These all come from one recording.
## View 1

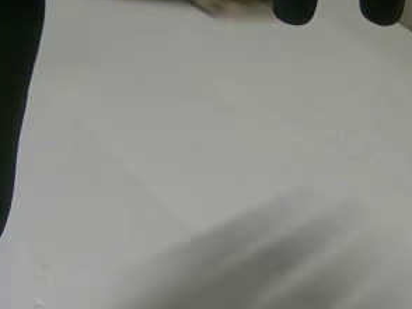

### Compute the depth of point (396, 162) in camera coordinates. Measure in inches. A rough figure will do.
~15 inches.

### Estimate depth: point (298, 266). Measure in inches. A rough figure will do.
~10 inches.

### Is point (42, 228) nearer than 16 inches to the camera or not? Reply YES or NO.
YES.

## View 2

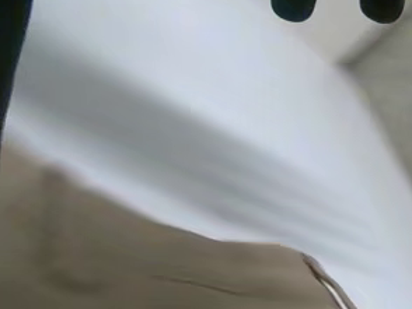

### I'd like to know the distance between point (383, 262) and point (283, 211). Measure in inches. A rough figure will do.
~6 inches.

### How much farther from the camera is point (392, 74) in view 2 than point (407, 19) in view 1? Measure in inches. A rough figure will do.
6 inches.

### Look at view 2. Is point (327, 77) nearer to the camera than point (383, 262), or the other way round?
Point (383, 262).

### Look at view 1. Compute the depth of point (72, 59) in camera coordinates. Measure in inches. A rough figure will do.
~14 inches.

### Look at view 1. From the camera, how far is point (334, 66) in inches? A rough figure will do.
~19 inches.

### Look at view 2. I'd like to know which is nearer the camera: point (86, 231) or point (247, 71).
Point (86, 231).

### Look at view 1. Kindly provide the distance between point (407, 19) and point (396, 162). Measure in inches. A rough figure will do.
~15 inches.

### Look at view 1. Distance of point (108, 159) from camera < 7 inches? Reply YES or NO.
NO.

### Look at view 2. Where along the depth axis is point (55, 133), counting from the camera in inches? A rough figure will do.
~12 inches.

